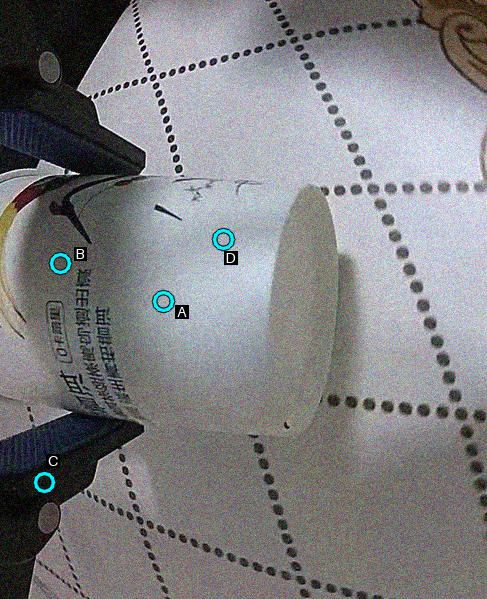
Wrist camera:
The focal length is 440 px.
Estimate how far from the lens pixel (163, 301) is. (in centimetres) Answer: 7.5 cm.
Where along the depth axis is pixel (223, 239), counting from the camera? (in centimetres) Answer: 7.4 cm.
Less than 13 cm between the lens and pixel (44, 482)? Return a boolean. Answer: True
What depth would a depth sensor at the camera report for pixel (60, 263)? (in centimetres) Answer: 8.1 cm.
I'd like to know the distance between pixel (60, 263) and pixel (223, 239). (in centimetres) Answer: 3.3 cm.
